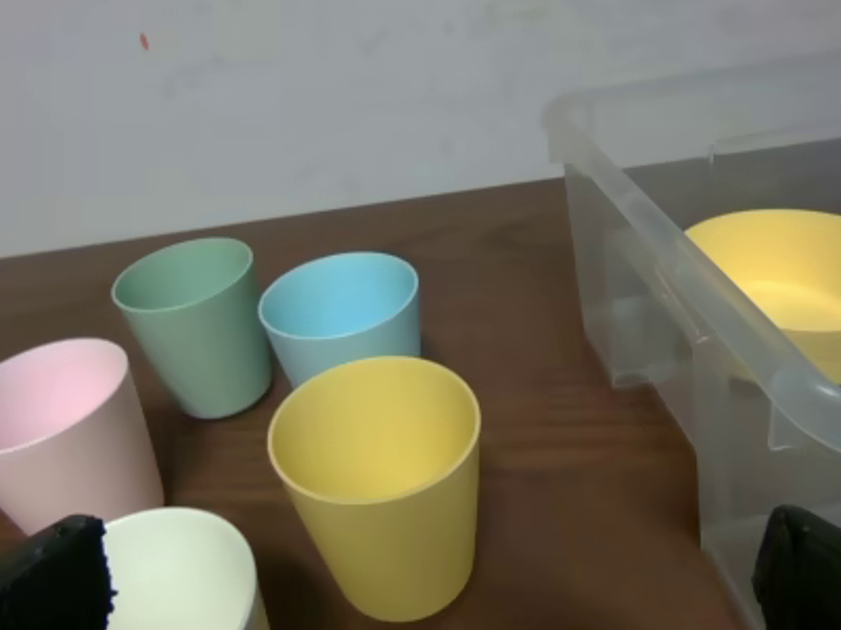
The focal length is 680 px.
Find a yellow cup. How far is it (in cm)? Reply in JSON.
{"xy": [375, 430], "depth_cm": 28.5}
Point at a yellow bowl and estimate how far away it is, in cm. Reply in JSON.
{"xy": [825, 271], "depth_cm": 36.6}
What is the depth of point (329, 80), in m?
0.545
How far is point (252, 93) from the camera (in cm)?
54.9
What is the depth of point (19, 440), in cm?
31.5
